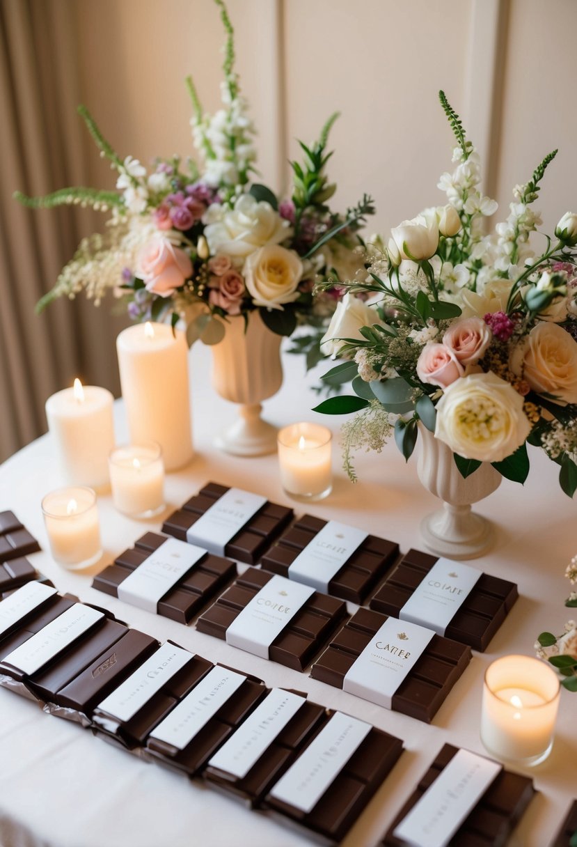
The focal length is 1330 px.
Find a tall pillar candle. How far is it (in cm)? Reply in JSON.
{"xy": [156, 389], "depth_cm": 128.0}
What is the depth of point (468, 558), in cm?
116.6
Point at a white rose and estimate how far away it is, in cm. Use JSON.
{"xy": [481, 418], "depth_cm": 96.6}
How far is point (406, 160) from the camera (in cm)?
158.4
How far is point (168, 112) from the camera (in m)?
1.762
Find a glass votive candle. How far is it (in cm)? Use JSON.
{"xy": [519, 709], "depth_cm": 93.3}
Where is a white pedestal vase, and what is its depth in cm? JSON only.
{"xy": [248, 384], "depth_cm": 131.0}
